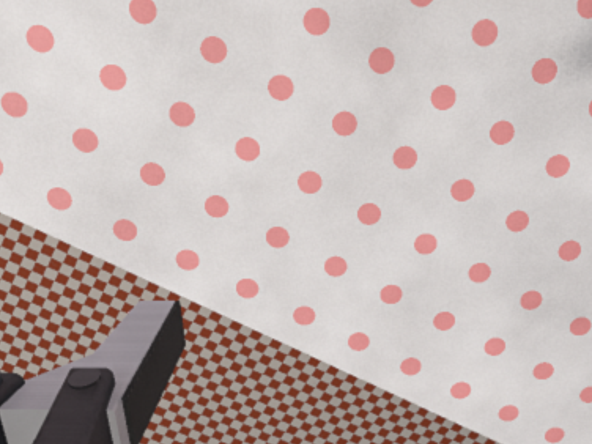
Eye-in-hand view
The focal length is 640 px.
Query: Would you say the point at column 13, row 266 lies more than 20in from where the camera is?
A. Yes
B. No
Result: A.
Query: Distance of the point at column 216, row 317 from the lens?
A. 40.1in
B. 83.2in
Result: A.
Query: how far away is the point at column 290, row 407 from the camera in this shot
A. 42.5in
B. 167.9in
C. 21.4in
D. 84.5in
Result: A.
Query: How far is the point at column 435, row 315 from where the picture was taken?
A. 9.4in
B. 5.0in
Result: A.
